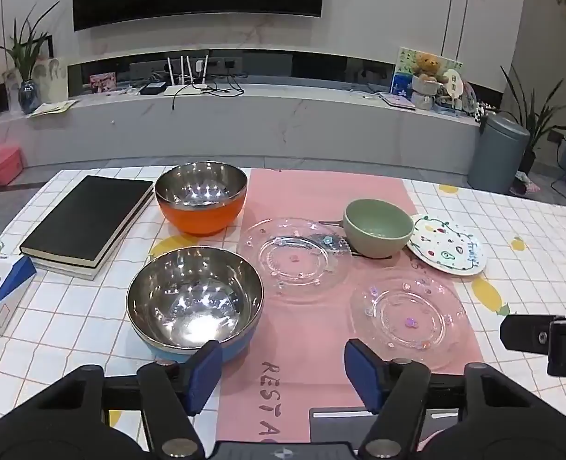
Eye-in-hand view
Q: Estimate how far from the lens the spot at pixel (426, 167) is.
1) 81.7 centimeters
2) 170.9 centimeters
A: 2) 170.9 centimeters
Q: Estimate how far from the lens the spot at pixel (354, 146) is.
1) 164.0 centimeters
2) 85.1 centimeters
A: 1) 164.0 centimeters
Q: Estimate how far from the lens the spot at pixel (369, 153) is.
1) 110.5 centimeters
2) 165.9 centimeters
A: 2) 165.9 centimeters
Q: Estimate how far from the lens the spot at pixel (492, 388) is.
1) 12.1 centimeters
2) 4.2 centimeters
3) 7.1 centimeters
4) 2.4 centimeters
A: 3) 7.1 centimeters
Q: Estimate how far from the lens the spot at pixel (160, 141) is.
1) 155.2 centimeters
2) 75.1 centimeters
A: 1) 155.2 centimeters
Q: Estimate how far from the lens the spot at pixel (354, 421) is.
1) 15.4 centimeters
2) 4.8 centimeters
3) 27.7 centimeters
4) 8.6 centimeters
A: 3) 27.7 centimeters
